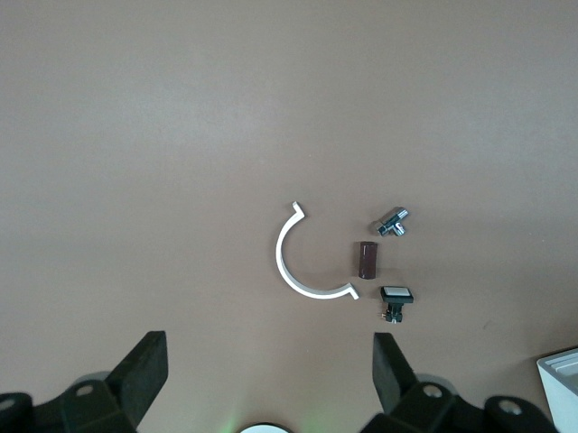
Prompt: Depth to the point at [7, 211], please. Spell it out.
Response: Six hundred thirty-four millimetres

Prompt: which one is more distant the point at [15, 378] or the point at [300, 47]
Response: The point at [15, 378]

Prompt: Find the depth of the point at [500, 157]. Spell it out.
Response: Five hundred seventy-nine millimetres

Prompt: i need the depth for the point at [342, 15]
Spell it out.
Response: Five hundred fifty-three millimetres

Prompt: What is the true 3D distance from the point at [300, 47] to the point at [15, 378]? Spell it out.
Response: Eight hundred twenty-nine millimetres

Prompt: Please tell me the depth of the point at [325, 341] as seen from the camera. Spell it out.
Response: Six hundred forty-nine millimetres

Prompt: Report the depth value at the point at [383, 401]. Spell it out.
Response: One hundred thirty-five millimetres

